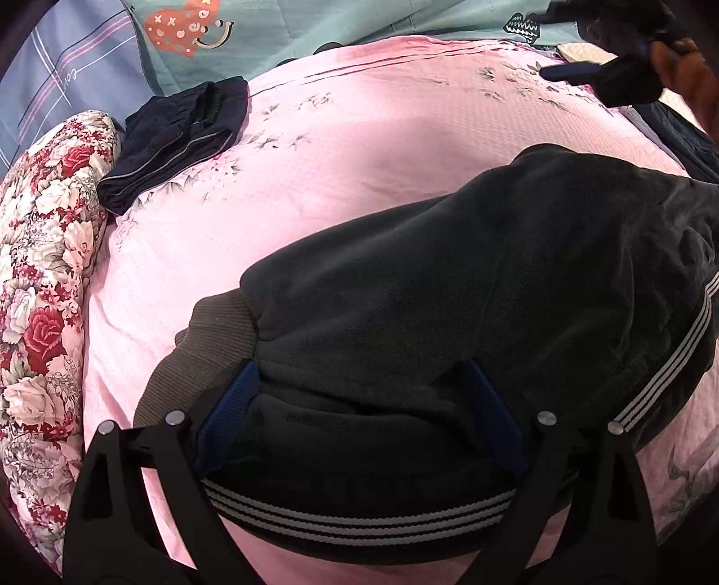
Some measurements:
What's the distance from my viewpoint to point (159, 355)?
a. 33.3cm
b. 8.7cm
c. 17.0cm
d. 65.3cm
c. 17.0cm
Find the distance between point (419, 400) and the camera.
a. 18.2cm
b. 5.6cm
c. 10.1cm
c. 10.1cm
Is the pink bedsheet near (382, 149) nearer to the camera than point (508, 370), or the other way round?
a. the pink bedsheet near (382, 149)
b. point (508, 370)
b. point (508, 370)
